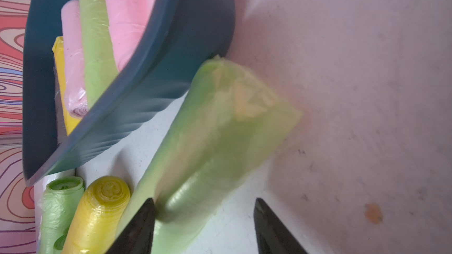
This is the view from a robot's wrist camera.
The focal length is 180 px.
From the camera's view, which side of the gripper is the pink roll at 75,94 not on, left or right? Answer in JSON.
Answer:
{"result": "right"}
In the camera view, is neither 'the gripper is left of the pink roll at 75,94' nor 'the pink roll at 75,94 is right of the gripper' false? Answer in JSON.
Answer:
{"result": "no"}
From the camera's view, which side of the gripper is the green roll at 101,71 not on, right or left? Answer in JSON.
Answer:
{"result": "right"}
